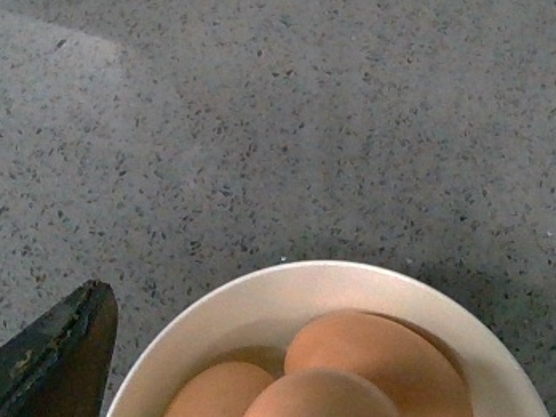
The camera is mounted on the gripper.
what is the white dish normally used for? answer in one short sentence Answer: it's normally used for holding or serving food.
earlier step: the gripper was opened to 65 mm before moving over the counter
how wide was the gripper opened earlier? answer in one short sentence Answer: it was opened to 65 mm.
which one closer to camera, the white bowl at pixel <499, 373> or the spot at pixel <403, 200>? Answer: white bowl at pixel <499, 373>
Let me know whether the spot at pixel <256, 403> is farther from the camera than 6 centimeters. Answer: yep
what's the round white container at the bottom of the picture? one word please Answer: bowl
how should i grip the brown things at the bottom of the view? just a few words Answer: gently, they crack easily
